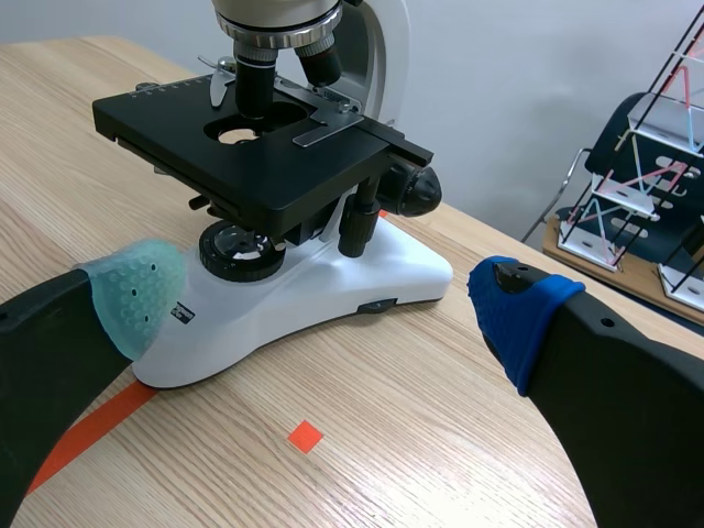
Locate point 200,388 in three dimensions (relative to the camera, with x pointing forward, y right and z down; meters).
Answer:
(0.327, -0.121, 0.097)

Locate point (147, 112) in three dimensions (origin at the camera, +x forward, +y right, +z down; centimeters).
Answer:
(24.5, -12.2, -8.6)

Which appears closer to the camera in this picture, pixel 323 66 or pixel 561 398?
pixel 561 398

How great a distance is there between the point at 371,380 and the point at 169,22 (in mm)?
1466

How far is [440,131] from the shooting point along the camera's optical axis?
4.702ft

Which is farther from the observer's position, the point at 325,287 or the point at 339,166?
the point at 325,287

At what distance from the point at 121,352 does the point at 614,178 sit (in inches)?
50.21

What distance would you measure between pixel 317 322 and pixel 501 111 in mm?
1211

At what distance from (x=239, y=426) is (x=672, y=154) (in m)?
1.165

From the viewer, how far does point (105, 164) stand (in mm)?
507

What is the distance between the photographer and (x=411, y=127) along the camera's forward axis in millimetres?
1452

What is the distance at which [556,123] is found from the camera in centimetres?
134.1

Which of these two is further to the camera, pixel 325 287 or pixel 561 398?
pixel 325 287

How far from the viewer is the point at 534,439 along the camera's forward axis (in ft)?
1.179

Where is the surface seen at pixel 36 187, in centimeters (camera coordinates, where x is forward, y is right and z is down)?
(45.1, -34.2, -7.9)

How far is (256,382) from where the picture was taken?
34.3 cm

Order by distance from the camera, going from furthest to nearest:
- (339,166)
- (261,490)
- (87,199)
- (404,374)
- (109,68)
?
(109,68) > (87,199) > (404,374) > (261,490) > (339,166)

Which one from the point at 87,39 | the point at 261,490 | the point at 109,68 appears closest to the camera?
the point at 261,490

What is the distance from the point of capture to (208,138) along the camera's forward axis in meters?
0.239

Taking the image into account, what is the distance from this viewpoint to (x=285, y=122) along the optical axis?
11.89 inches

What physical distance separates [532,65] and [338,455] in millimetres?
1306

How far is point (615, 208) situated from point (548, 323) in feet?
4.092

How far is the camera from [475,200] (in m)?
1.536
